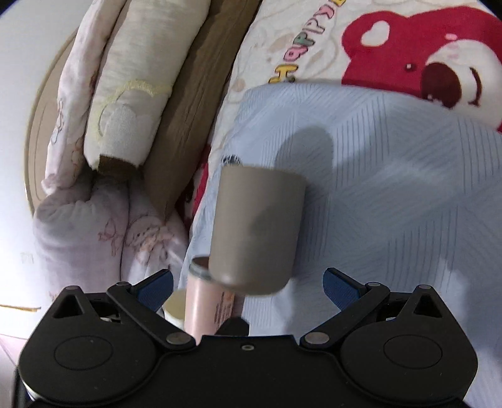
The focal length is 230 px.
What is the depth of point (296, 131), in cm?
22.5
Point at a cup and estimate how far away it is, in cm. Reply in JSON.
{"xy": [257, 229], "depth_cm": 17.3}
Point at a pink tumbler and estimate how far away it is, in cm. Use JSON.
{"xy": [210, 308], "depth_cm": 25.8}
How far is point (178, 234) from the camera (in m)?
0.433
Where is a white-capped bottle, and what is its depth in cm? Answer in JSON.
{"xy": [176, 306], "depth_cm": 33.8}
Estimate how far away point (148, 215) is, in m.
0.460
